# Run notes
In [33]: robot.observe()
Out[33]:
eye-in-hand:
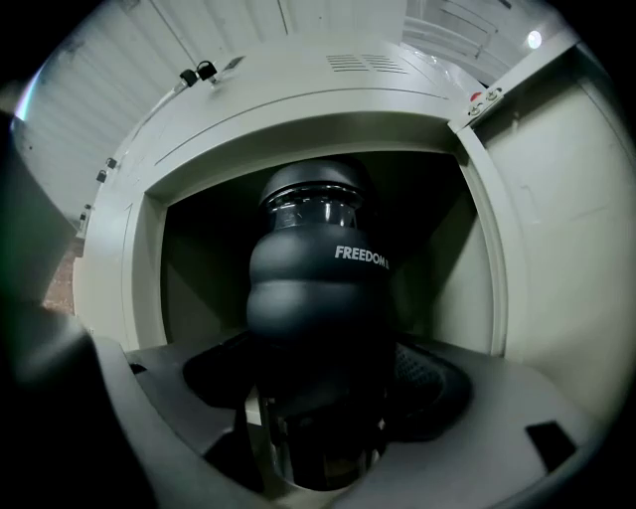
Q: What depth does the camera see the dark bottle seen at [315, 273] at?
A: roughly 76 mm
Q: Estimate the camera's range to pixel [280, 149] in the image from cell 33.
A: roughly 81 mm
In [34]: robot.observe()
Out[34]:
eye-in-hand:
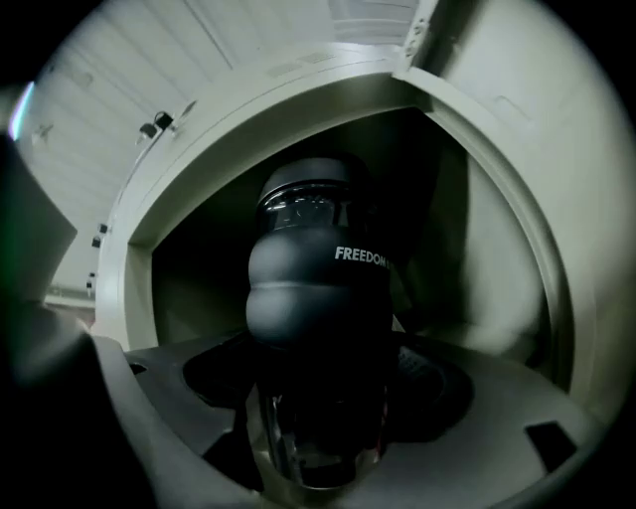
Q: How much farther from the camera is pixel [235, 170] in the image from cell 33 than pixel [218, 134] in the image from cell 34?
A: 22 mm
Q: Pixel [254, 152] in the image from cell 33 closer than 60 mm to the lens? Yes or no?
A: no
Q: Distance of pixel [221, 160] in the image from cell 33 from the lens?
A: roughly 80 mm
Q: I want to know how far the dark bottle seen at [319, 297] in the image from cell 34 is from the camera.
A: roughly 74 mm
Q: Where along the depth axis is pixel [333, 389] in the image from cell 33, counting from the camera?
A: roughly 74 mm
